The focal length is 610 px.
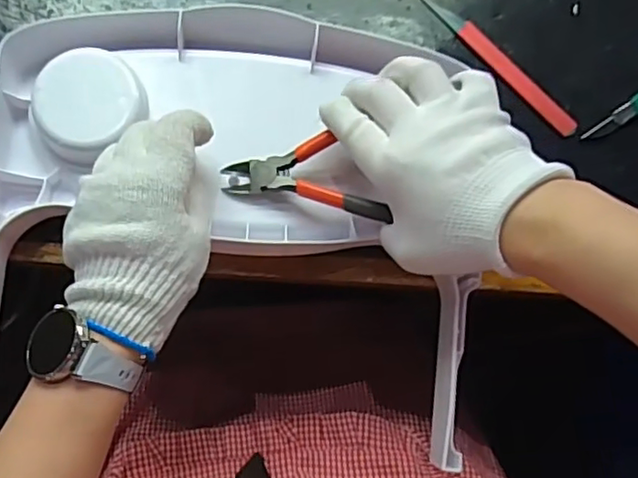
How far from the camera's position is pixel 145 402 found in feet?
1.69

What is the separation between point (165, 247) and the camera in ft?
1.07

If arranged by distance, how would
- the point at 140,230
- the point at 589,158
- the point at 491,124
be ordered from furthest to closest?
the point at 589,158
the point at 491,124
the point at 140,230

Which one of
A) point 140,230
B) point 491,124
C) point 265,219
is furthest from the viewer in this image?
point 265,219

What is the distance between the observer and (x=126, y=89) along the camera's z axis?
40.6cm

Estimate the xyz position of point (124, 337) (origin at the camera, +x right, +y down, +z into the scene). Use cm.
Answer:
(-10.5, 5.3, 31.5)

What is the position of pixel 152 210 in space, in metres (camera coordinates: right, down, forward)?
(-0.091, -0.015, 0.324)

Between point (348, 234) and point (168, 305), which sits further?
point (348, 234)

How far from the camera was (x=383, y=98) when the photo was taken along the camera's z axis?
37.9 centimetres

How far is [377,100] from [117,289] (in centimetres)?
18.9

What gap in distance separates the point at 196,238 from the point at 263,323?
345mm

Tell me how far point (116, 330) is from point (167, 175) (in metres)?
0.09

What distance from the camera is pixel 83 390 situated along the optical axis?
0.30 meters

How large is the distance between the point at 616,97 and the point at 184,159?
12.66 inches

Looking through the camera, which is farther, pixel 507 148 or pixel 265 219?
pixel 265 219

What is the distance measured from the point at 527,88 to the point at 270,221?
0.705 feet

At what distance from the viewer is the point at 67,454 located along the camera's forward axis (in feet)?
0.96

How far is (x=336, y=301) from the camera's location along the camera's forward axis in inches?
26.82

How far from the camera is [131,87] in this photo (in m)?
0.41

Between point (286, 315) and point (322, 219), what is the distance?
282 millimetres

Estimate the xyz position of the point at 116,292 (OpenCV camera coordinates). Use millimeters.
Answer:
(-109, 29, 316)

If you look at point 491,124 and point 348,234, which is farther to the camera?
point 348,234

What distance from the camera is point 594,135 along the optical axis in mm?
476
